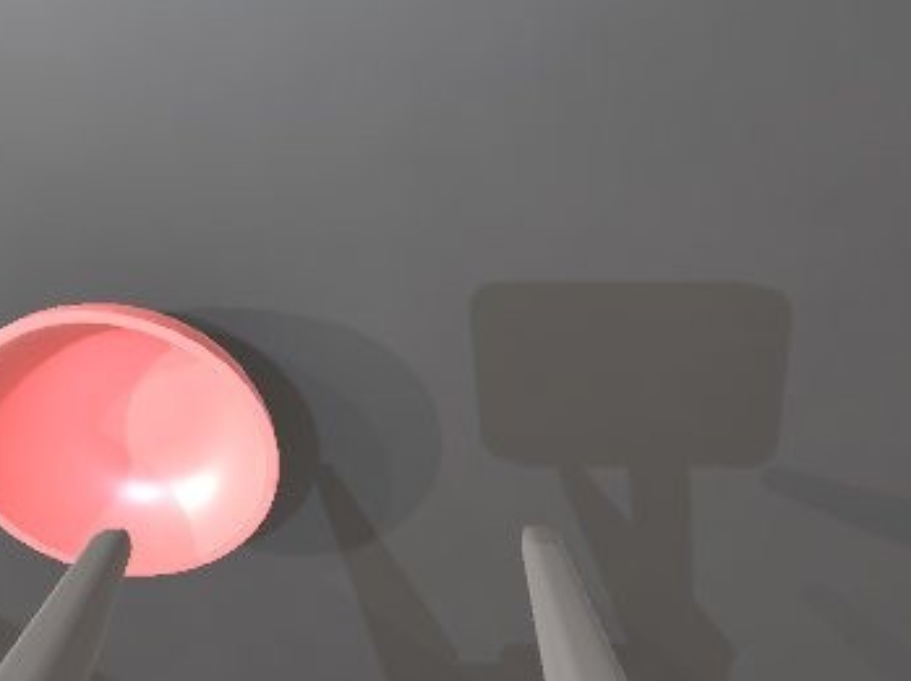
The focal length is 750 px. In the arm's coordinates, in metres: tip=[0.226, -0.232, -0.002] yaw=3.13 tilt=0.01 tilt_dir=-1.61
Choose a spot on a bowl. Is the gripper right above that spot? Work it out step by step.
Bowl: pixel (113, 437)
Spot straight below the gripper: (350, 298)
Offset right in the picture ≈ -0.067 m
Offset up in the picture ≈ -0.041 m
Picture right, in the arm's axes = (cos(yaw), sin(yaw)) = (cos(3.13), sin(3.13)) = (-1.000, 0.012)
Picture up, in the arm's axes = (-sin(yaw), cos(yaw)) = (-0.012, -1.000)
Move = offset right * picture right + offset up * picture up = -0.067 * (-1.000, 0.012) + (-0.041) * (-0.012, -1.000) = (0.067, 0.040) m
Target = tip + move = (0.226, -0.232) + (0.067, 0.040) = (0.293, -0.192) m
Length of the move = sqrt(0.067^2 + 0.040^2) = 0.078 m
Lined up (within 0.02 m)? 0.078 >= 0.02, so no
